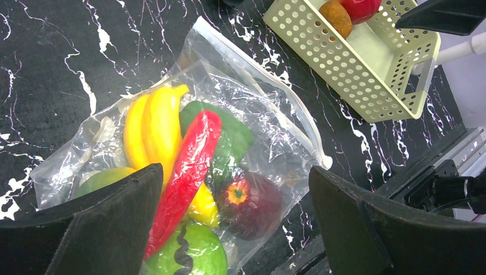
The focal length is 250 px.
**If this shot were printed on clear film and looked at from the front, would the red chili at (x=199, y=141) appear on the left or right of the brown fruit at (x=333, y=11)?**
left

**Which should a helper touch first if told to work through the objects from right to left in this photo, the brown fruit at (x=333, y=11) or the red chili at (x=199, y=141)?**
the brown fruit

